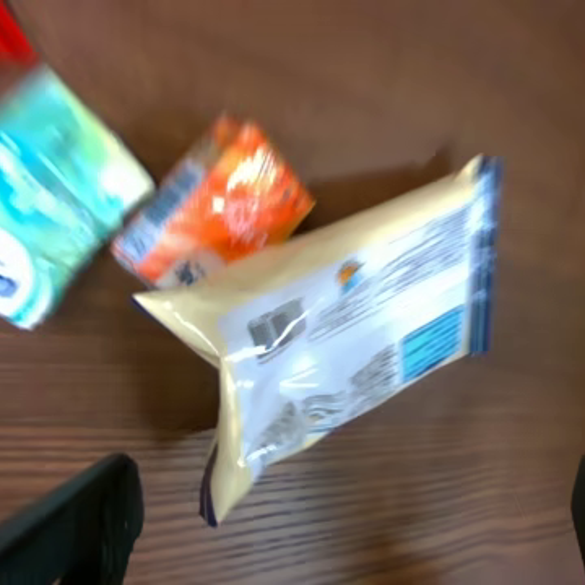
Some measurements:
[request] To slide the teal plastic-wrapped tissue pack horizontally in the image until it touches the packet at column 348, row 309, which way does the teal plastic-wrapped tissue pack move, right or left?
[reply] right
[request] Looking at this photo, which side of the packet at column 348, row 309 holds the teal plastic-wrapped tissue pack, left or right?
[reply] left
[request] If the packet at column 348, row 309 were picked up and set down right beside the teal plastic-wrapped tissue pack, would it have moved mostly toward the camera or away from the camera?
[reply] toward the camera
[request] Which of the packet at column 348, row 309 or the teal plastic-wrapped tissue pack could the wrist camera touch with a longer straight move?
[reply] the packet
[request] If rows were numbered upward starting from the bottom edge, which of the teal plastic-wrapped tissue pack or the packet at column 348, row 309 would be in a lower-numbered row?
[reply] the packet
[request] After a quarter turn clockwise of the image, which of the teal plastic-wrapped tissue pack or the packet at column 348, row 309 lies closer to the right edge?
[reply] the teal plastic-wrapped tissue pack
